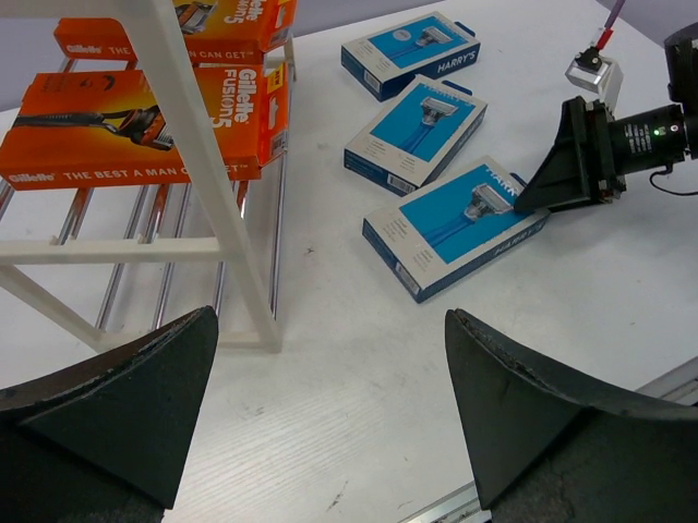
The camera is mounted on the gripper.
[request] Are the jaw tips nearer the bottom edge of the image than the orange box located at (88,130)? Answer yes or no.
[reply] Yes.
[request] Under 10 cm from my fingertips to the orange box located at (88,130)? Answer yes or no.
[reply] No.
